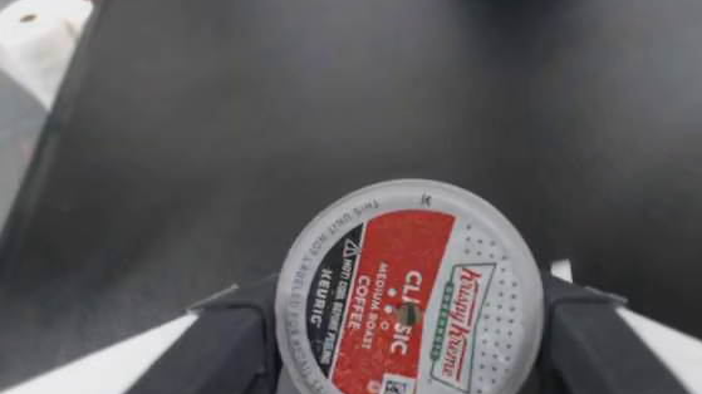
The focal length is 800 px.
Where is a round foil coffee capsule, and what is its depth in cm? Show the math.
Location: (411, 294)
Endpoints: (276, 313), (543, 313)
Size in the image = 543 - 276 = 267 px
Actual size ≈ 3.8 cm
Distance from the camera = focal length * actual size / size in the image = 800 * 3.8 / 267 = 11.4 cm
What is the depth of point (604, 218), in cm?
39.0
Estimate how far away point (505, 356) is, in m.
0.111
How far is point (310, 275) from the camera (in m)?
0.115
